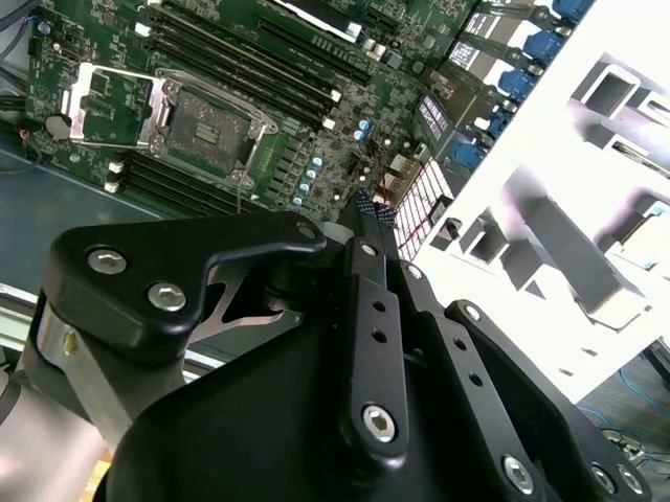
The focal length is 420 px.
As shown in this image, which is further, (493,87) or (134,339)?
(493,87)

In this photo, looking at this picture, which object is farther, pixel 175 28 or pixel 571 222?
pixel 571 222

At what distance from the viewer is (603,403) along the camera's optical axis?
175.3 centimetres

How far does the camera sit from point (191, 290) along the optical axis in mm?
76

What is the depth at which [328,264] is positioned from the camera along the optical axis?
11.1 cm

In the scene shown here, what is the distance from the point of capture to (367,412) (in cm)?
6.4

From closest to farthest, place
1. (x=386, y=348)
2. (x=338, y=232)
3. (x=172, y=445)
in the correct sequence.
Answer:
1. (x=172, y=445)
2. (x=386, y=348)
3. (x=338, y=232)

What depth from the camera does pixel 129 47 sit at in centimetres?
31.2

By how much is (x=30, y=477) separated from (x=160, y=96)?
351mm

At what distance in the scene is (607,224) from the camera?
392 mm

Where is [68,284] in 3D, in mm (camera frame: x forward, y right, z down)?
(68, -44, 6)

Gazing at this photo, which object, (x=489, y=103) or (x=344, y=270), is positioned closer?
(x=344, y=270)

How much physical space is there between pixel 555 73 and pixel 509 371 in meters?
0.138

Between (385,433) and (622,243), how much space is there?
1.378 feet

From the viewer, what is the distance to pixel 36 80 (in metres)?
0.328

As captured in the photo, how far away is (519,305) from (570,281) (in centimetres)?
15.4

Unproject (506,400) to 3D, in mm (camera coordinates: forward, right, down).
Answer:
(96, 40, 35)

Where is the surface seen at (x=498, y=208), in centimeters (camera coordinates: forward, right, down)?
(38.9, 15.5, -3.8)

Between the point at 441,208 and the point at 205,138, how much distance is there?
218 mm

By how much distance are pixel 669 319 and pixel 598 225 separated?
172mm

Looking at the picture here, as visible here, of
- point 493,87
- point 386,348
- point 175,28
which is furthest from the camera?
point 175,28

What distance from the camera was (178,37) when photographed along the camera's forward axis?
0.304 metres

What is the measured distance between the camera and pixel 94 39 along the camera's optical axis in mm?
310
